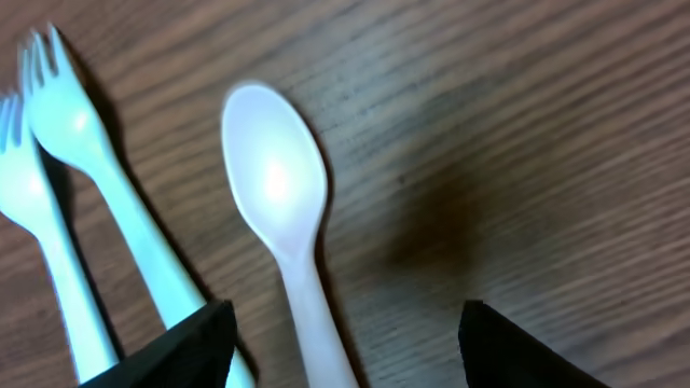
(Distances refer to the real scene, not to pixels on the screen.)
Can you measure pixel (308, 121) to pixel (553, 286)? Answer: 9.7cm
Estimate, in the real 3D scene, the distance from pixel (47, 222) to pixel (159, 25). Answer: 8.5cm
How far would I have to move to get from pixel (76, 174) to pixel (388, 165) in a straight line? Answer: 12.0cm
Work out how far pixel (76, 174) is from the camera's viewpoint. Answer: 13.4cm
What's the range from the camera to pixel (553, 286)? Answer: 11.3cm
